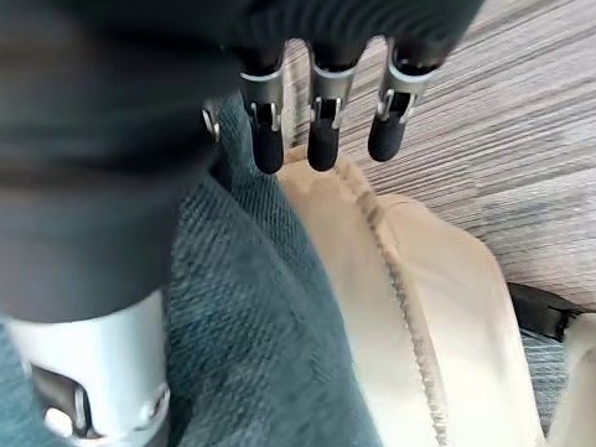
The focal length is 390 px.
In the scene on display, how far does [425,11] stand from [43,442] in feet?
0.379

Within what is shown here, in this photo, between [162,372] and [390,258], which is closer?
[162,372]

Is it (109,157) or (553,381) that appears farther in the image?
(553,381)

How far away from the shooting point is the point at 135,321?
2.31 inches

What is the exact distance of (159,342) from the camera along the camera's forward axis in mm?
67

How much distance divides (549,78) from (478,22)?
0.136 meters

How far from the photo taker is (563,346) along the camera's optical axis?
0.538 meters

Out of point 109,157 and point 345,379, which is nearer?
point 109,157

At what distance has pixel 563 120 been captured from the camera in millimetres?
578

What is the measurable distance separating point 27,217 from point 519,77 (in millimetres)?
691

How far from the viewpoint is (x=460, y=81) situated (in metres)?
0.642

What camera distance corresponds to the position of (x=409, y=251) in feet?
0.871

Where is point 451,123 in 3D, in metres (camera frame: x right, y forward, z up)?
(0.233, 0.639, 0.153)

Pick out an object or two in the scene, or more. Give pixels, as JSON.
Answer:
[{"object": "blue cloth", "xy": [247, 336]}]

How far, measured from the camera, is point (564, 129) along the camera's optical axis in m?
0.576

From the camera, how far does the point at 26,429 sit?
76 millimetres

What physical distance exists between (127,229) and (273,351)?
6.0cm

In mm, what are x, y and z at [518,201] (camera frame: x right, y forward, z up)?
(305, 587, 30)
